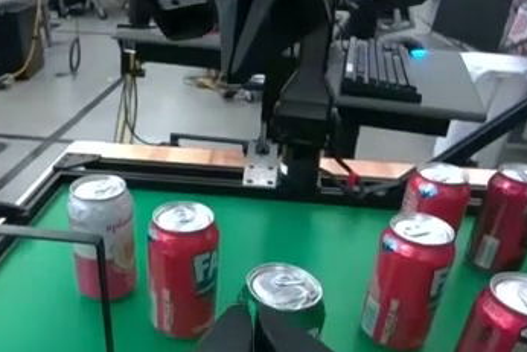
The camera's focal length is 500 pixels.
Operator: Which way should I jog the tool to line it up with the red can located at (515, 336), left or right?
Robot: right
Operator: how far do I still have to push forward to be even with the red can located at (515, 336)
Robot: approximately 20.4 centimetres
